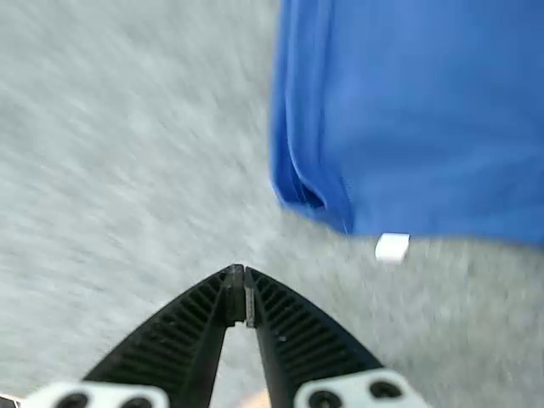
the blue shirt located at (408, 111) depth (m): 0.19
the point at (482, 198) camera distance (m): 0.20
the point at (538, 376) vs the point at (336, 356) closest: point at (336, 356)
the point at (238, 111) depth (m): 0.19
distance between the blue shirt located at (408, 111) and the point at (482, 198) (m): 0.06
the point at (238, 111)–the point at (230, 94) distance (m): 0.01
